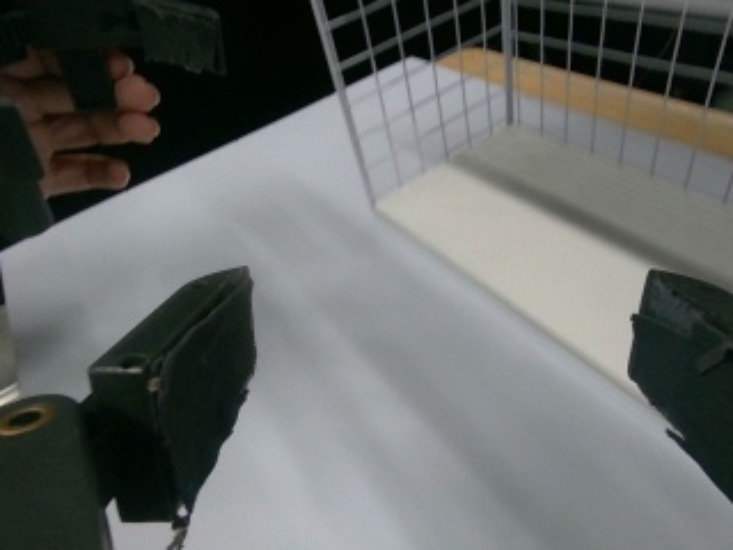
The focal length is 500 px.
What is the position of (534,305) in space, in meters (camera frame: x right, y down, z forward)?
(0.098, 0.018, 0.285)

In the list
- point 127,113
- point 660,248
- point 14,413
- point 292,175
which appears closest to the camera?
point 14,413

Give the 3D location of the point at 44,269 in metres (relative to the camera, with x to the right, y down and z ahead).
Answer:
(-0.280, -0.005, 0.447)

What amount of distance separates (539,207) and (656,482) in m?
0.19

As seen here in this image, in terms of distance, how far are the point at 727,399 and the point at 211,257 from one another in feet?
1.25

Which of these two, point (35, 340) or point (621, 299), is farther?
point (35, 340)

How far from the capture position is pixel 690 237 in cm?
29.4

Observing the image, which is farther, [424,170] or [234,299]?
[424,170]

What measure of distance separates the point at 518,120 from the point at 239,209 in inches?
10.31

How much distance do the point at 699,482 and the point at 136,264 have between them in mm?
410

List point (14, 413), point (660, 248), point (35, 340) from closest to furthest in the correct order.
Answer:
1. point (14, 413)
2. point (660, 248)
3. point (35, 340)

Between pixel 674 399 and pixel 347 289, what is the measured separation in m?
0.27

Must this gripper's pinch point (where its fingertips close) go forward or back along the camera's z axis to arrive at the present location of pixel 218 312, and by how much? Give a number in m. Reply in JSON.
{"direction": "back", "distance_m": 0.032}

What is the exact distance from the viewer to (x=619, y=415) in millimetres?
240

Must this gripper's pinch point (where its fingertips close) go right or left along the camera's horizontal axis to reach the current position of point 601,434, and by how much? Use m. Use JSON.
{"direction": "right", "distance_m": 0.099}

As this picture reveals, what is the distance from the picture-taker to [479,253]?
0.33m

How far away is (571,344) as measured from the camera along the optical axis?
0.857 feet

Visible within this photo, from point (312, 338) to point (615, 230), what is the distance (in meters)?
0.21

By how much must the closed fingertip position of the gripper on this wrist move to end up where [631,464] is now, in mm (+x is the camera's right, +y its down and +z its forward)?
(107, 81, 111)

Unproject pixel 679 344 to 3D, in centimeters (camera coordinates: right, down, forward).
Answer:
(5.2, 1.2, 7.9)

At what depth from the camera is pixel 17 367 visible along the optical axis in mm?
360

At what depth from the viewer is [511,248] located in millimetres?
323

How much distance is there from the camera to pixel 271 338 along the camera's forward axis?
0.33m

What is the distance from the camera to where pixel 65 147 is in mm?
247

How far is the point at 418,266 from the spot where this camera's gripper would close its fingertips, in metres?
0.24

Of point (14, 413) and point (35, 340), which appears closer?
point (14, 413)

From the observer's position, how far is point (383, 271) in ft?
1.15
